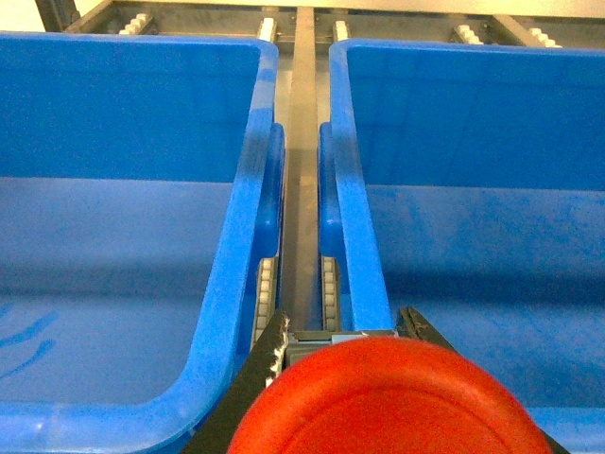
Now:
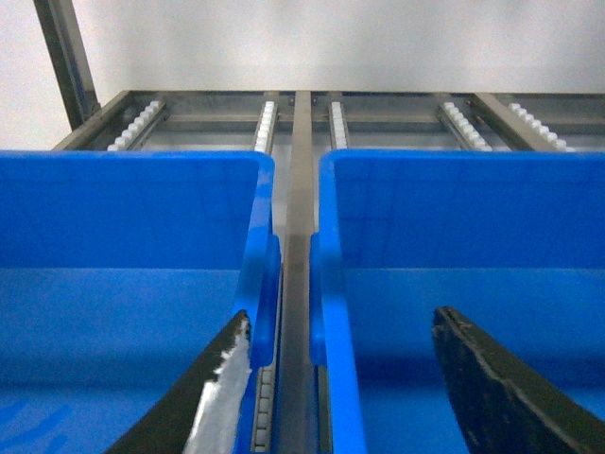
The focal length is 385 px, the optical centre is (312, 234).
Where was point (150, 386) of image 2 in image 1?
[143, 295]
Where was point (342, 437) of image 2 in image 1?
[363, 309]
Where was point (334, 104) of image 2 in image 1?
[338, 23]
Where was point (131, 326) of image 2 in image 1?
[121, 237]
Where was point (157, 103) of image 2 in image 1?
[144, 16]
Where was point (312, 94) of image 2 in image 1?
[315, 11]
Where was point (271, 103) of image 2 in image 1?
[270, 20]
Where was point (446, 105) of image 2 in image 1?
[461, 28]
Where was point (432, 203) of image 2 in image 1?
[451, 109]
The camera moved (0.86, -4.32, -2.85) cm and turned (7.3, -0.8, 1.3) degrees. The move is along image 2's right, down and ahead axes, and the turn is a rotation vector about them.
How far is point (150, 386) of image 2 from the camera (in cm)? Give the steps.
Same point in image 1: (143, 295)
Lens distortion: small
Without the rotation = (143, 295) rotated by (-7.3, 0.8, -1.3) degrees = (147, 350)
Shift in y = 350 - 386 = -36 px
Pixels from centre = 350 - 234 = 116 px
Depth = (focal length · move down - pixels from centre · move ahead) / shift = (385 · (-4.32) - 116 · (-2.85)) / (-36) = (-1663.2 - (-330.6)) / (-36) = -1332.6 / (-36) = 37.0 cm
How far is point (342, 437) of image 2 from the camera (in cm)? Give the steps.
Same point in image 1: (363, 309)
Lens distortion: small
Without the rotation = (363, 309) rotated by (-7.3, 0.8, -1.3) degrees = (373, 360)
Shift in y = 360 - 437 = -77 px
Pixels from centre = 360 - 234 = 126 px
Depth = (focal length · move down - pixels from centre · move ahead) / shift = (385 · (-4.32) - 126 · (-2.85)) / (-77) = (-1663.2 - (-359.1)) / (-77) = -1304.1 / (-77) = 16.9 cm
